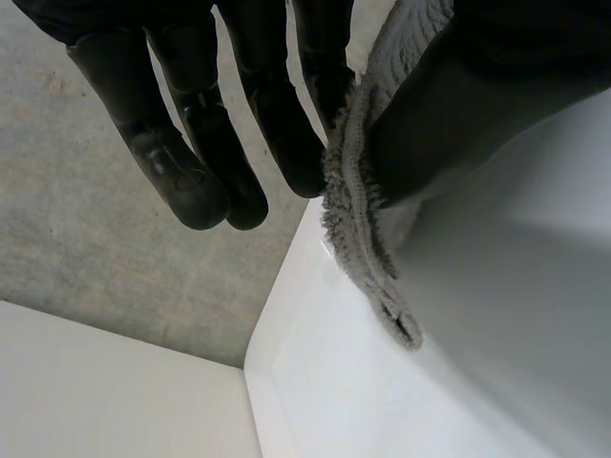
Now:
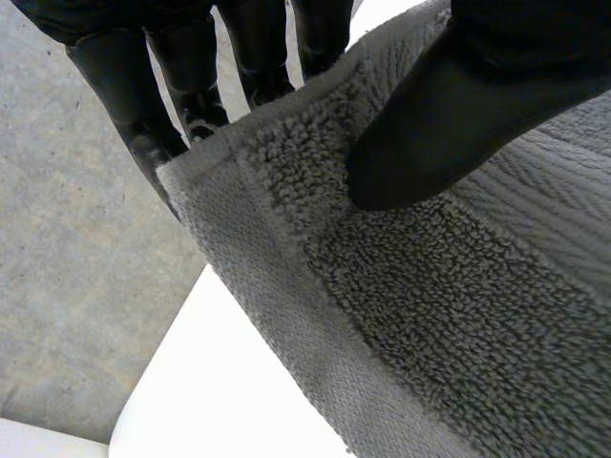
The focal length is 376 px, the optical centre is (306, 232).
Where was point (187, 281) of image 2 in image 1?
[289, 229]
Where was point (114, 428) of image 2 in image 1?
[245, 356]
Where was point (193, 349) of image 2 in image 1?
[304, 285]
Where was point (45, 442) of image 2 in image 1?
[197, 365]
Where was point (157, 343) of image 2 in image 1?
[269, 287]
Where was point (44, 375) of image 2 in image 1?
[187, 315]
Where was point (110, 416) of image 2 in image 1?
[240, 348]
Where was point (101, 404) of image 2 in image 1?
[232, 338]
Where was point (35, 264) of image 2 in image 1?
[168, 227]
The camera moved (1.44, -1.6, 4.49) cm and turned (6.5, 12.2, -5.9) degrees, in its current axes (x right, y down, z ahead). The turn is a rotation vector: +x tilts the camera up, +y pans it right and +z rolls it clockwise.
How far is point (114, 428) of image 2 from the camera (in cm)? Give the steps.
In image 1: (245, 356)
Lens distortion: small
Without the rotation = (245, 356) rotated by (-6.5, -12.2, 5.9) degrees = (137, 403)
Disparity in y = 403 - 428 = -25 px
Pixels from centre = 403 - 232 = 171 px
Depth = (focal length × move down - pixels from centre × move ahead) / disparity = (376 × (-1.6) - 171 × 4.49) / (-25) = (-601.6 - 767.79) / (-25) = -1369.39 / (-25) = 54.8 cm
